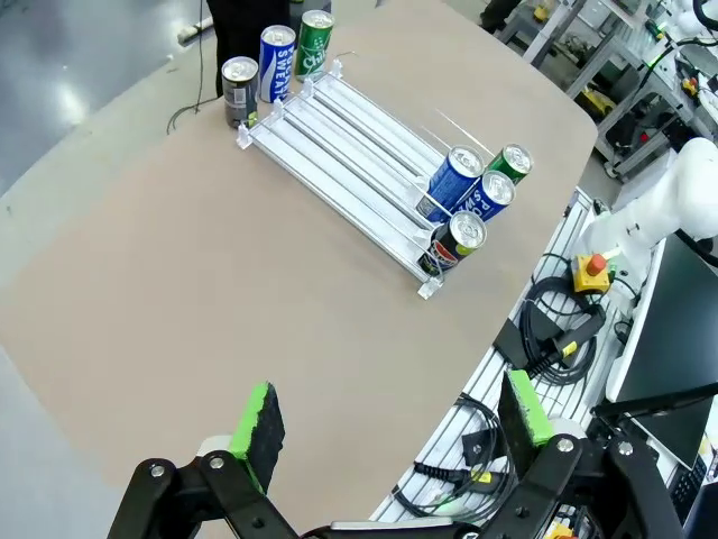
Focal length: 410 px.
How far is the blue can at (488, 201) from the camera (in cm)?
54.3
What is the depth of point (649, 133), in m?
1.99
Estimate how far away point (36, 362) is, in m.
0.43
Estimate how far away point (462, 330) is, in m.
0.59
